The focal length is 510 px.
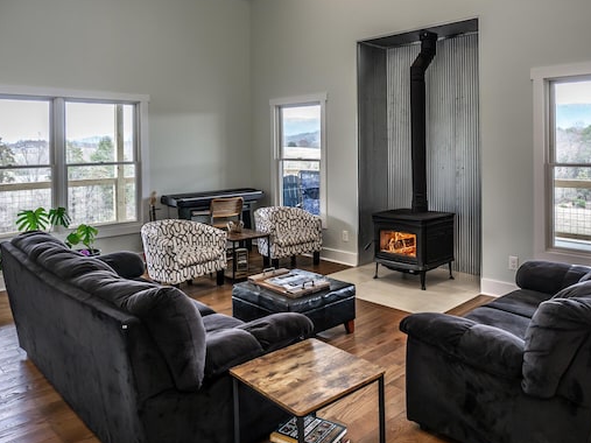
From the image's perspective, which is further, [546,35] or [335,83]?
[335,83]

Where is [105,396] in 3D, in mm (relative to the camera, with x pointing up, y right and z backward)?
(-821, -886, -2438)

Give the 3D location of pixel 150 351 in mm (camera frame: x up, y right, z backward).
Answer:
(-544, -603, -2170)

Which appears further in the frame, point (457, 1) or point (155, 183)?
point (155, 183)

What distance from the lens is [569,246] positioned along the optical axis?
176 inches

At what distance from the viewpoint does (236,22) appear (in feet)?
24.6

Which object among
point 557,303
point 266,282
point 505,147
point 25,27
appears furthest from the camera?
point 25,27

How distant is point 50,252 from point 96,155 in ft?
12.0

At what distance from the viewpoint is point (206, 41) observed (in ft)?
23.7

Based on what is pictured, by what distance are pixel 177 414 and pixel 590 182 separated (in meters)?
3.93

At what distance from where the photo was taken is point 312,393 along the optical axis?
1.94 m

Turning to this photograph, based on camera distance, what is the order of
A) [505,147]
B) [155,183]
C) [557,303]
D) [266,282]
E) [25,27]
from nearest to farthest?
[557,303]
[266,282]
[505,147]
[25,27]
[155,183]

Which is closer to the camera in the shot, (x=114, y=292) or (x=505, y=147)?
(x=114, y=292)

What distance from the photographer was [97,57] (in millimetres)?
6254

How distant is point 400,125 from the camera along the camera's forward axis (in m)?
6.35

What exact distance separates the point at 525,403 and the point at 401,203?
14.5 feet

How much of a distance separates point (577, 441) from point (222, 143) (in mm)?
6294

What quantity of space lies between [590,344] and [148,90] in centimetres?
609

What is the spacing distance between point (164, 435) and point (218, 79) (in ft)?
19.6

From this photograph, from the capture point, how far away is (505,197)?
15.8 ft

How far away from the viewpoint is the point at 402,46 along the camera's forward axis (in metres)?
6.18

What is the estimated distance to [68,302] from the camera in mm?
2596

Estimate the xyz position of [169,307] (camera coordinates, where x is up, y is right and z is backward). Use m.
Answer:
(-0.36, -0.52, -2.16)
